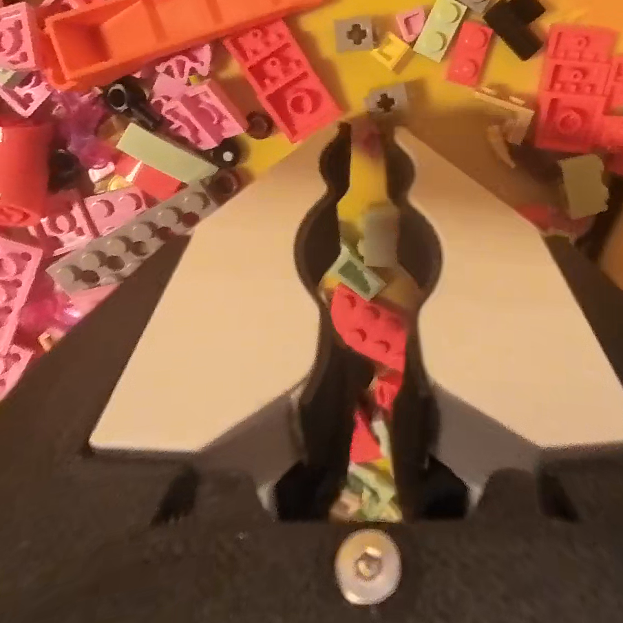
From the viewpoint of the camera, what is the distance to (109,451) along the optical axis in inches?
2.83

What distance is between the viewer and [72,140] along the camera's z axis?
0.467 ft

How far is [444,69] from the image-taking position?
0.443 ft

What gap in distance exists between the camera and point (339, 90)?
140 mm

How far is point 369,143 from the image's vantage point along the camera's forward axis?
145 mm

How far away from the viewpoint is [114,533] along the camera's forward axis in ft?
0.214
